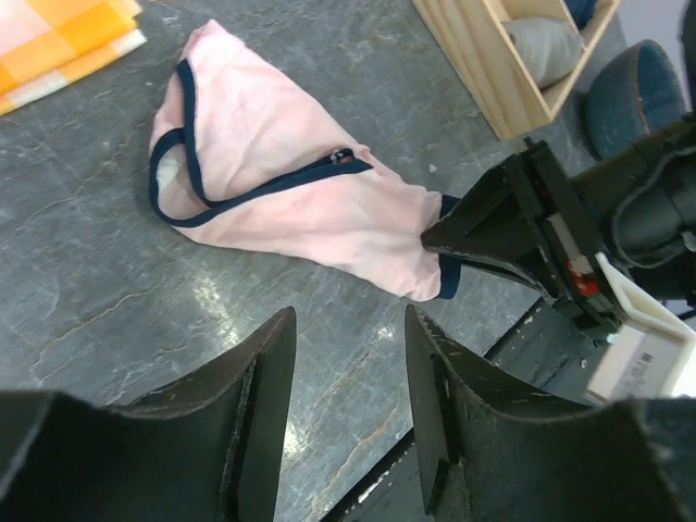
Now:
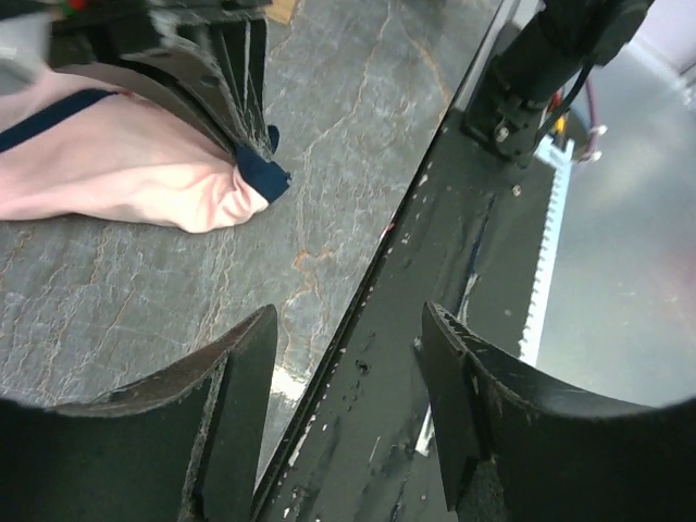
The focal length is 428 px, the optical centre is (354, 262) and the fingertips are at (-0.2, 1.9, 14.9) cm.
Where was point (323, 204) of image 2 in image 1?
[461, 306]
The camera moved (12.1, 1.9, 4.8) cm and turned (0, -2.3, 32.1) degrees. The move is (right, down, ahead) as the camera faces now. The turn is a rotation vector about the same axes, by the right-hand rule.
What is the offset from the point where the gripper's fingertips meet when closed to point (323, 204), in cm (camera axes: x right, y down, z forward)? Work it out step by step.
Match in image 1: (461, 306)
Lens distortion: small
Without the rotation = (461, 306) rotated by (0, 2.3, -32.1) degrees = (486, 237)
Disparity in x = 486 - 323 = 163 px
Pixels from centre = 486 - 354 = 132 px
Depth = (focal length * move right - pixels from centre * move ahead) / disparity = (428 * 12.1 - 132 * 4.8) / 163 = (5178.8 - 633.6) / 163 = 4545.2 / 163 = 27.9 cm
Right of the camera = (x - centre x) * depth / focal length = (323 - 354) * 27.9 / 428 = -2.0 cm
Down from the camera = (y - centre y) * depth / focal length = (204 - 262) * 27.9 / 428 = -3.8 cm
Offset = (right, down, depth) - fingertips = (-2.0, -3.8, 27.9) - (-0.2, 1.9, 14.9) = (-1.8, -5.7, 13.0) cm
Would closing now pinch that exact spot? no
